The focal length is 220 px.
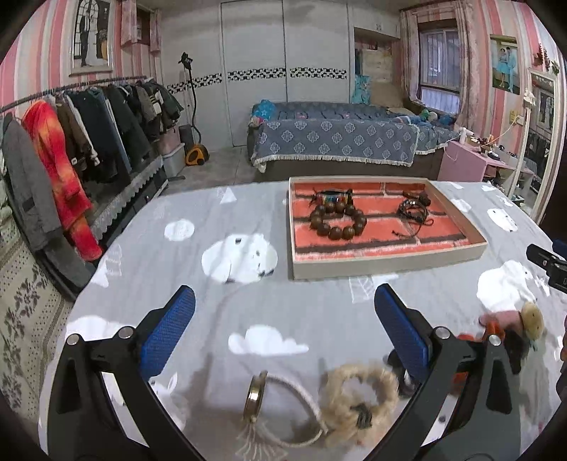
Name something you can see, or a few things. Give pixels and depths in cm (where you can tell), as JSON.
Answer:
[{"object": "dark cord bracelet", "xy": [413, 210]}, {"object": "cream fuzzy ring", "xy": [361, 400]}, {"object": "bed", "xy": [337, 141], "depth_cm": 148.1}, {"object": "shallow tray", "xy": [386, 264], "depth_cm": 25.8}, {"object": "brown bead bracelet", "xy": [337, 220]}, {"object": "white cord", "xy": [255, 396]}]

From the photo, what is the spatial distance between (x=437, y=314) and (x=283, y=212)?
30.2 centimetres

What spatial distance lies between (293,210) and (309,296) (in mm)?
191

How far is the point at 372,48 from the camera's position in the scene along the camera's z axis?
2.621 metres

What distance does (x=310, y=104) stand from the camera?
2.914 meters

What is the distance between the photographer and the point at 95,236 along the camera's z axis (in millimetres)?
1066

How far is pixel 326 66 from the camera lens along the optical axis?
2714 mm

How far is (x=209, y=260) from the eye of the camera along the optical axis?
305 millimetres

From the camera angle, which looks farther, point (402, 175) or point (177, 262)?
point (402, 175)

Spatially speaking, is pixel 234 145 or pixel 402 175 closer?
pixel 402 175

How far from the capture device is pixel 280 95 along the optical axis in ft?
9.759

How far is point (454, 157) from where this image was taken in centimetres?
144.3

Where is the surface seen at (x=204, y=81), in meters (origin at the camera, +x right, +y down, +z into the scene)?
(-1.210, -2.213, 2.677)

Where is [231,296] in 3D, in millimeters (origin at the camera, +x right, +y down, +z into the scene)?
(-64, 87, 256)

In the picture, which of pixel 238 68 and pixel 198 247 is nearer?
pixel 198 247

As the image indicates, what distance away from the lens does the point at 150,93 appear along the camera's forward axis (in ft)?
5.137

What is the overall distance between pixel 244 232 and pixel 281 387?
24.4 centimetres

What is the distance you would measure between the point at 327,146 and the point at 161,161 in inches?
73.92
